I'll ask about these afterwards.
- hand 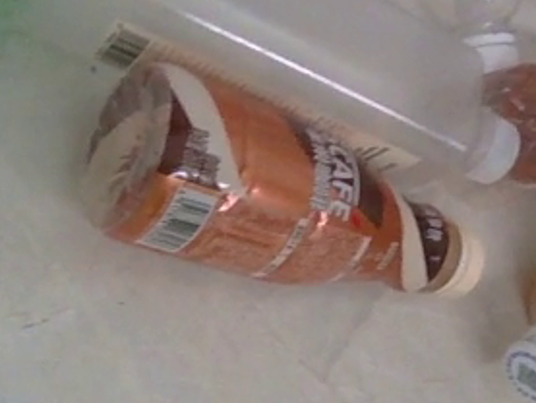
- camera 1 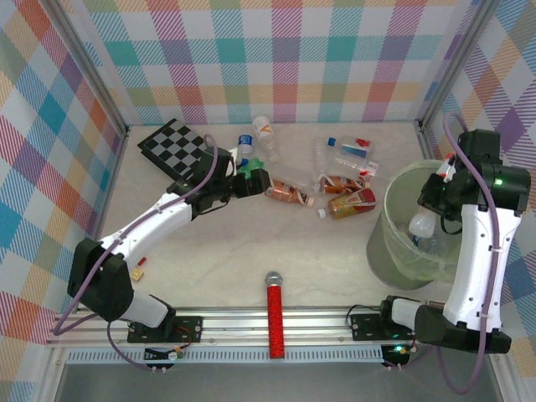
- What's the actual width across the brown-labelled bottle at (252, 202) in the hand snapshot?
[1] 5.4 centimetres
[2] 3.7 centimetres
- [1]
